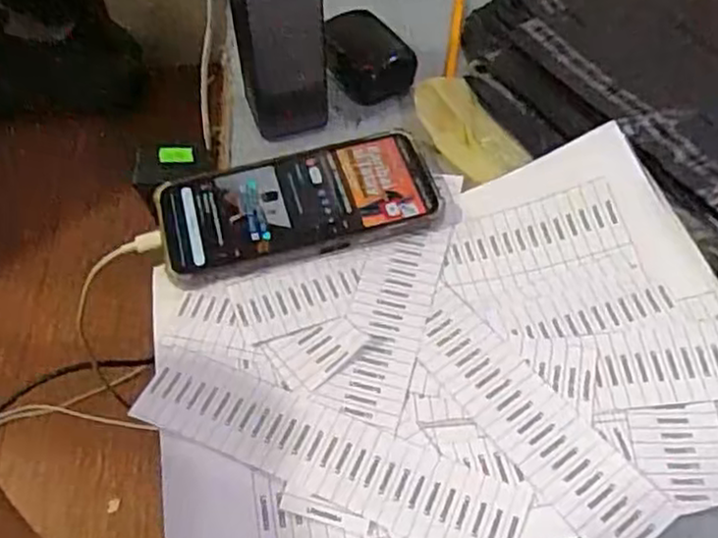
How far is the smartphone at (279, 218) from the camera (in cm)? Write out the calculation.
Edge pixels: (161, 240), (430, 171)
Physical span across the line of sight ≈ 17.6 cm
Span in pixels = √((430 - 161)² + (240 - 171)²) = 278 px
Focal length ≈ 710 px
Distance = focal length × physical span / span in pixels = 710 × 17.6 / 278 = 44.9 cm
